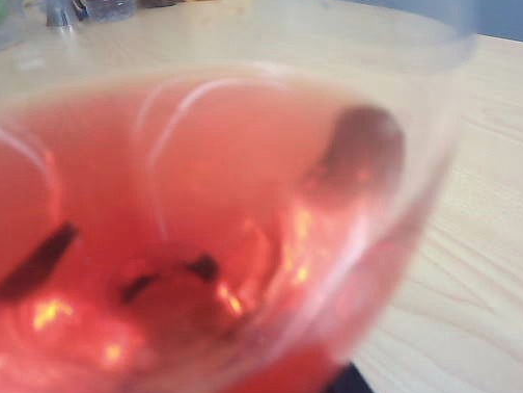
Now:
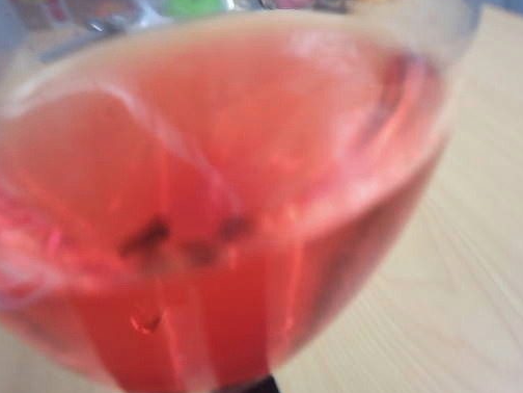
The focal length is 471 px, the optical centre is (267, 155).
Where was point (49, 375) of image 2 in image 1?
out of view
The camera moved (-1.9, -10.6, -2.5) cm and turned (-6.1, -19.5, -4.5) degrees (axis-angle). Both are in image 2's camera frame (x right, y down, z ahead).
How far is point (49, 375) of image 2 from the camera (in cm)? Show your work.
Match in image 1: out of view, so can't triangulate
Depth by eye ~ 32.6 cm
